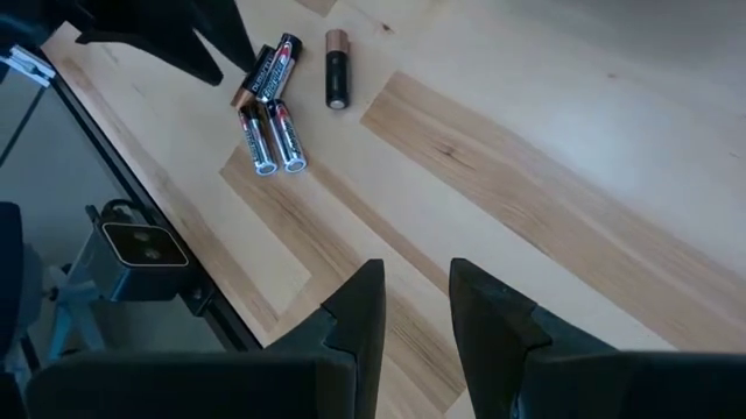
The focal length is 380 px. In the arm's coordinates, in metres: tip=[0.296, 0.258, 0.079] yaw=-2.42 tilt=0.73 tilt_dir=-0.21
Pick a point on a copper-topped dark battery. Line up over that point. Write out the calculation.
Copper-topped dark battery: pixel (338, 41)
Going straight down, the gripper lands at: (481, 284)
Error right in the picture ≈ -0.078 m
Error up in the picture ≈ 0.151 m
Picture right, in the arm's axes = (cos(yaw), sin(yaw)) = (cos(-2.42), sin(-2.42)) = (-0.751, -0.661)
Picture up, in the arm's axes = (-sin(yaw), cos(yaw)) = (0.661, -0.751)
Move = error right * picture right + error up * picture up = -0.078 * (-0.751, -0.661) + 0.151 * (0.661, -0.751) = (0.158, -0.062) m
Goal = tip + move = (0.296, 0.258) + (0.158, -0.062) = (0.454, 0.196) m
Length of the move = sqrt(0.158^2 + (-0.062)^2) = 0.170 m
Already lined up (within 0.02 m)? 0.170 >= 0.02, so no
